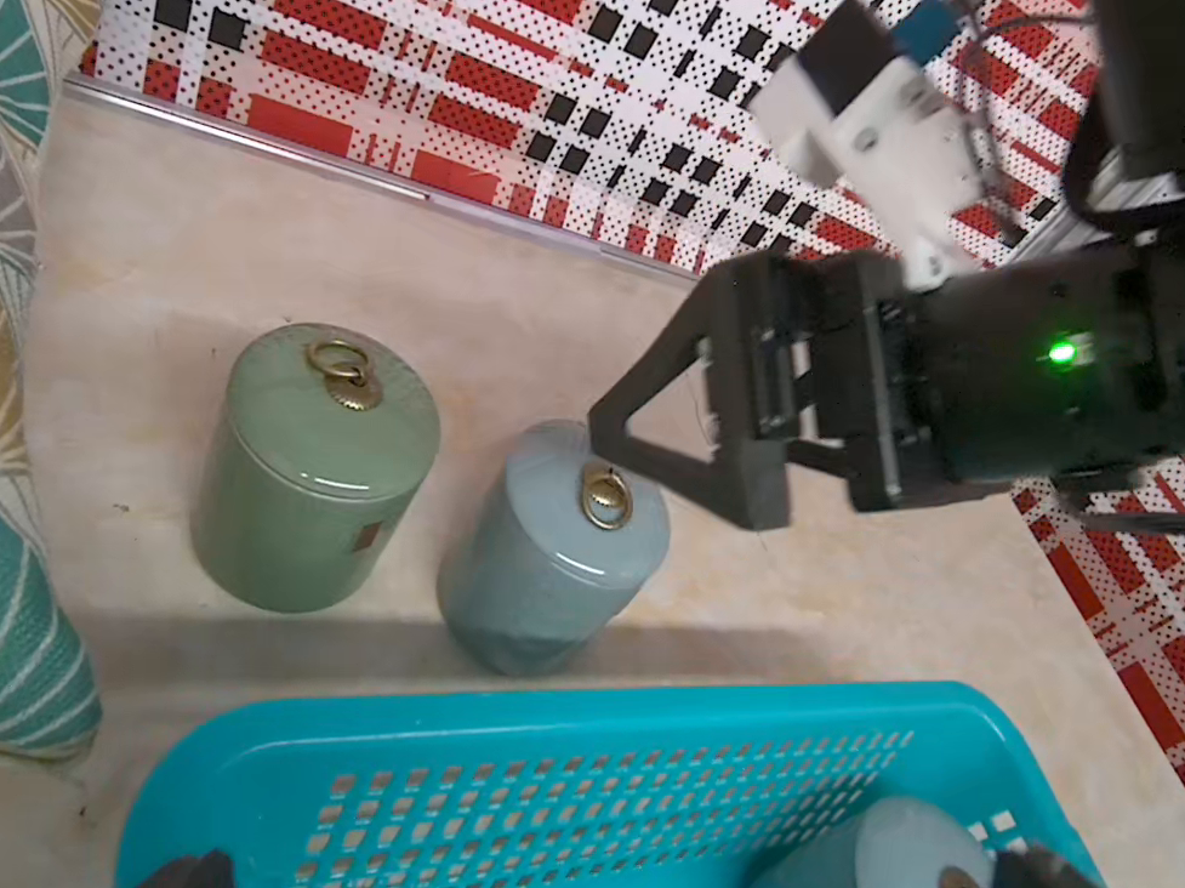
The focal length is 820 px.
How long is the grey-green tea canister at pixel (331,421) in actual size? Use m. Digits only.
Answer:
0.112
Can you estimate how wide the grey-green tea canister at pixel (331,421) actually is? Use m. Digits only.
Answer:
0.073
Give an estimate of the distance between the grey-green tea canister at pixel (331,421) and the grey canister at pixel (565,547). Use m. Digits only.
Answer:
0.101
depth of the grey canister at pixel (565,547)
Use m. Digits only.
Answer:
0.329
